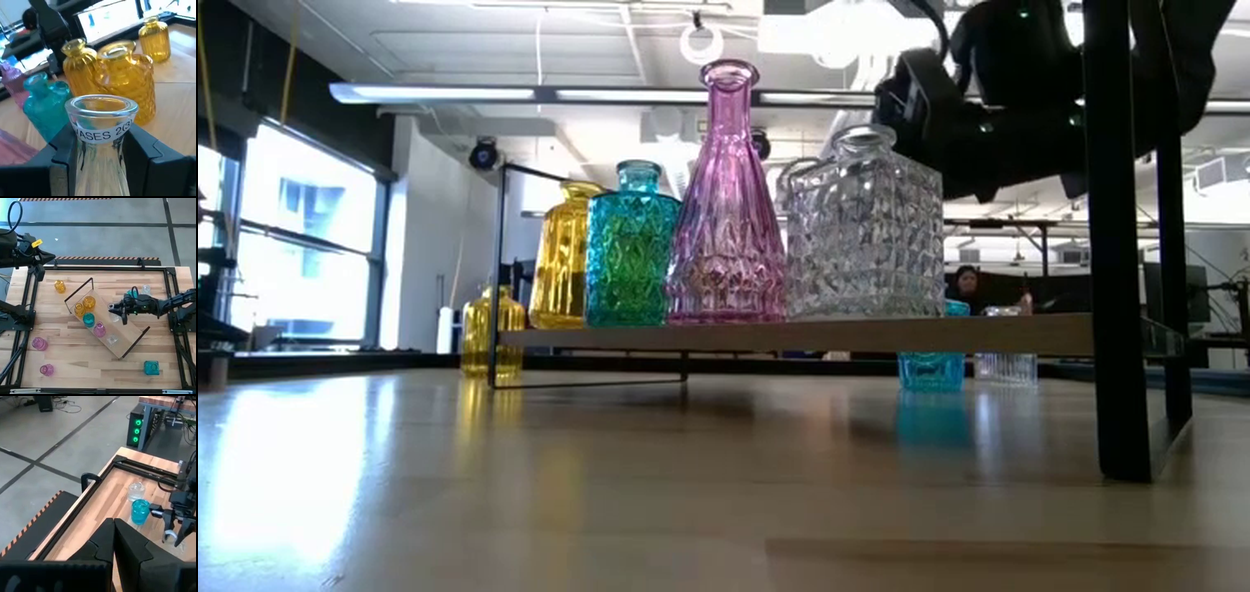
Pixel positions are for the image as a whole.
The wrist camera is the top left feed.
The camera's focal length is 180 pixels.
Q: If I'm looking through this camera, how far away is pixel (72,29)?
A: approx. 88.8 cm
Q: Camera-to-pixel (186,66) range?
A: approx. 38.2 cm
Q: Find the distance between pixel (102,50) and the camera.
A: approx. 21.2 cm
